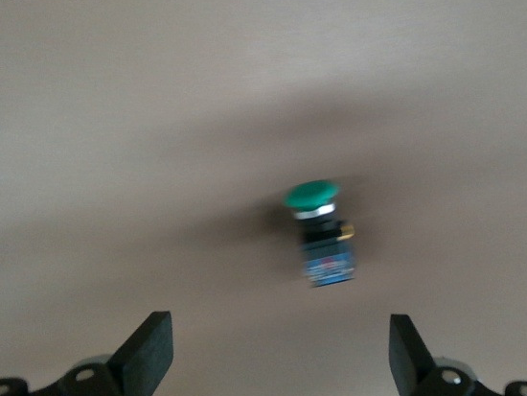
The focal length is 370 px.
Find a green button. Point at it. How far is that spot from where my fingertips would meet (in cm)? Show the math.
Where the fingertips would meet: pixel (284, 323), depth: about 16.4 cm
Green button: pixel (308, 197), depth: about 27.8 cm
Ahead = object depth - fingertip depth = 27.8 - 16.4 = 11.4 cm
Right of the fingertips: about 1.0 cm
Down from the fingertips: about -5.3 cm
Straight-line distance = sqrt(ahead^2 + right^2 + down^2) = sqrt(11.4^2 + 1.0^2 + (-5.3)^2) = 12.6 cm
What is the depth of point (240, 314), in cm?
33.7
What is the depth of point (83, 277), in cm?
33.2
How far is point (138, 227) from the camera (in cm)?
31.8
